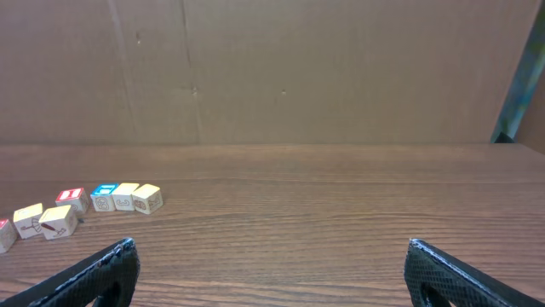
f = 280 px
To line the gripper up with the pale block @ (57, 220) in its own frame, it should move 10.9 inches left and 6.2 inches down.
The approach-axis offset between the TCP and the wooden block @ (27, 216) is 8.5 inches.
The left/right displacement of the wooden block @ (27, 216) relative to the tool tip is 12.6 inches left.
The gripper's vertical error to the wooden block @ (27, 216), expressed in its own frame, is 6.0 inches down.
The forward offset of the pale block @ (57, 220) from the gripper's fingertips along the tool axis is 8.4 inches.
